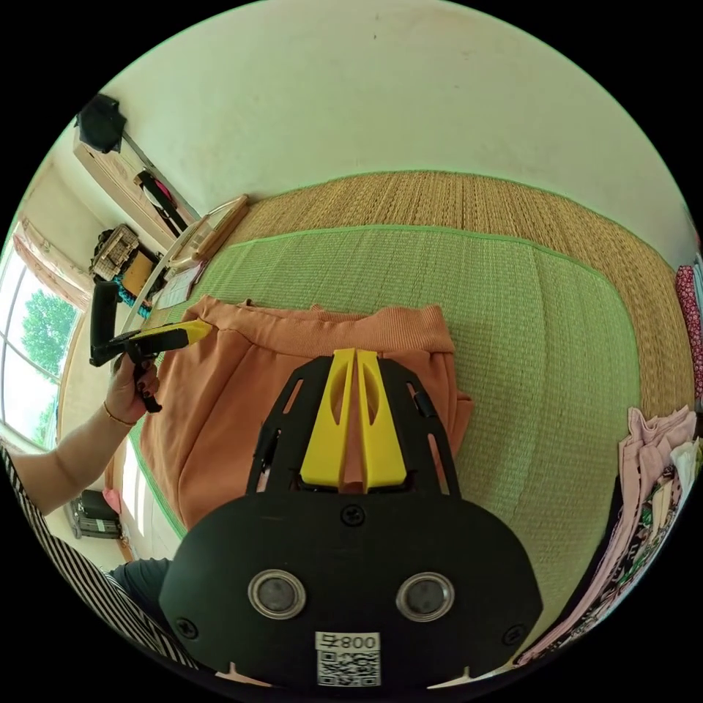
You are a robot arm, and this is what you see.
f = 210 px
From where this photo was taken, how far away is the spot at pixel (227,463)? 20.0 centimeters
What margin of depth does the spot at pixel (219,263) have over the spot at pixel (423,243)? 22.0 centimeters
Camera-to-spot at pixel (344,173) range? 46.2 centimeters
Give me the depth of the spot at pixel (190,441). 21.1 centimeters
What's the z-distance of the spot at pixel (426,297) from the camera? 26.0 centimeters
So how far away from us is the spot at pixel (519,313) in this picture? 20.5 centimeters
